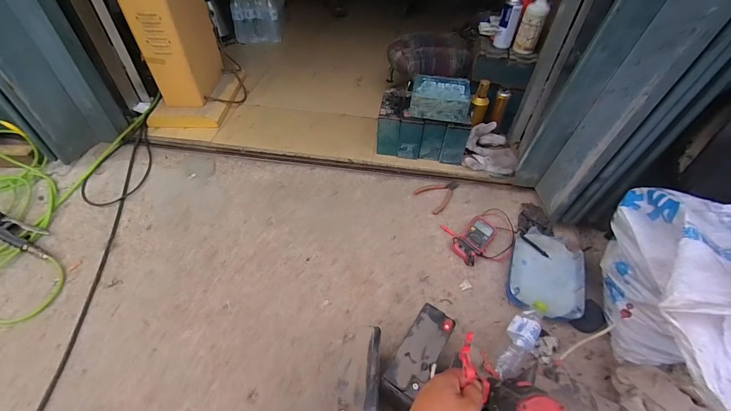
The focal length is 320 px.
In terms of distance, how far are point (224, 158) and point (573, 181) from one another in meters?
1.102

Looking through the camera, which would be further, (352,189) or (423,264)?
(352,189)

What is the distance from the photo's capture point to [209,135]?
1.209 m

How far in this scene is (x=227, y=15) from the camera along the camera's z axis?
5.940 ft

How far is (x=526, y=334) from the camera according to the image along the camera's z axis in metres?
0.742

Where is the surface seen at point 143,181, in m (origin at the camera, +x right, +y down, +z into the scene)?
(-0.740, -0.079, 1.080)

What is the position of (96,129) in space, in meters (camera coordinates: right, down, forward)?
(-0.929, -0.263, 1.123)

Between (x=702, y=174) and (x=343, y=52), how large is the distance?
1.621 m

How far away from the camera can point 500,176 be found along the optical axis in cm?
110.3

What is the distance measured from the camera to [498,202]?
3.463 feet

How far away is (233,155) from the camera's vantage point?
1.165 meters

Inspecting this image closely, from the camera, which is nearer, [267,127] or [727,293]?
[727,293]

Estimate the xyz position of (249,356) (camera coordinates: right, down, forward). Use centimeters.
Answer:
(-27.8, 36.0, 77.8)

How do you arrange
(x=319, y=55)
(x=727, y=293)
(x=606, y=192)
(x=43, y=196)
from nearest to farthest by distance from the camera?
(x=727, y=293), (x=606, y=192), (x=43, y=196), (x=319, y=55)

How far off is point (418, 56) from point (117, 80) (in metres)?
1.135

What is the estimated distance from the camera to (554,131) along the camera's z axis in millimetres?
905

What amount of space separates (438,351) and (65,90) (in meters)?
1.320

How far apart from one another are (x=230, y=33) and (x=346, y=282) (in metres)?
1.697

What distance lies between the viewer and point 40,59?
3.112 ft

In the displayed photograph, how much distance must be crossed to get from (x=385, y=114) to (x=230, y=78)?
2.725 feet

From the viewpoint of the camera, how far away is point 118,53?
120.5cm

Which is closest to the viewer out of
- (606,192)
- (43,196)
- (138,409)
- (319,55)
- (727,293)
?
(727,293)
